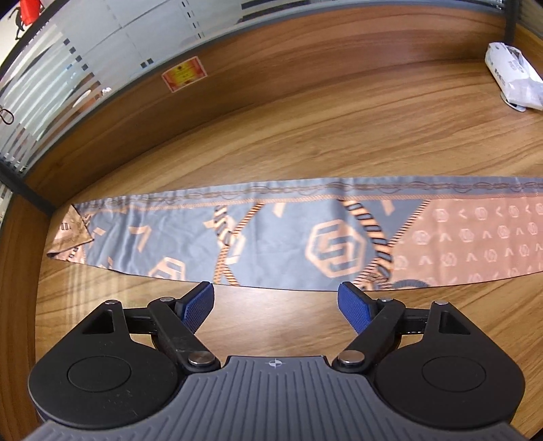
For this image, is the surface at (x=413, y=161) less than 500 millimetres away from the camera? yes
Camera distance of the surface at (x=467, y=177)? 240 millimetres
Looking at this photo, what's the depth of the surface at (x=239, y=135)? 365 millimetres
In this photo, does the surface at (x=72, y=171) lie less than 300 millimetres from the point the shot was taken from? no
